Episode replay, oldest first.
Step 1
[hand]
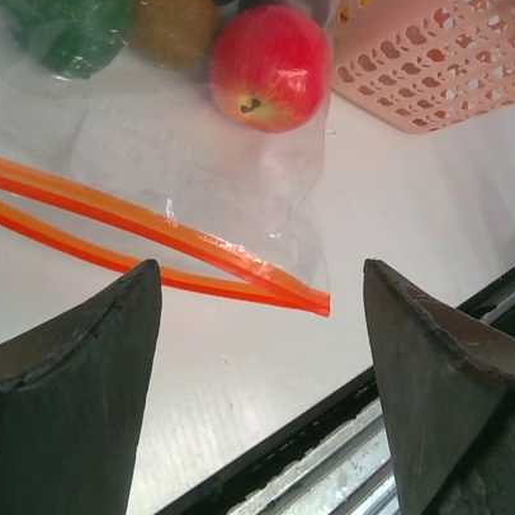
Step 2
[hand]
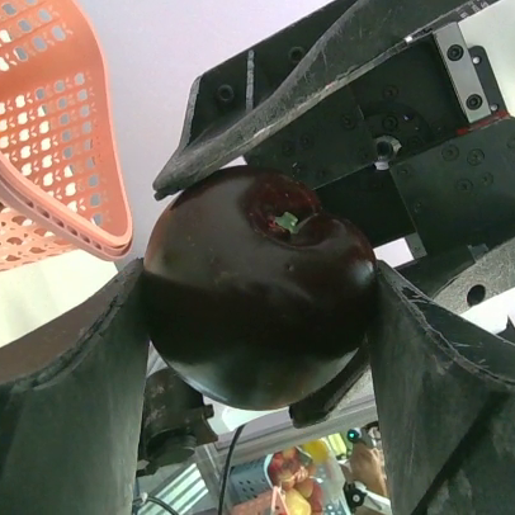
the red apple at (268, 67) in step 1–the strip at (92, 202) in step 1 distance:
0.14 m.
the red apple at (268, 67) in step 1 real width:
0.07 m.
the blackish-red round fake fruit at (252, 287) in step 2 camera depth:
0.11 m.
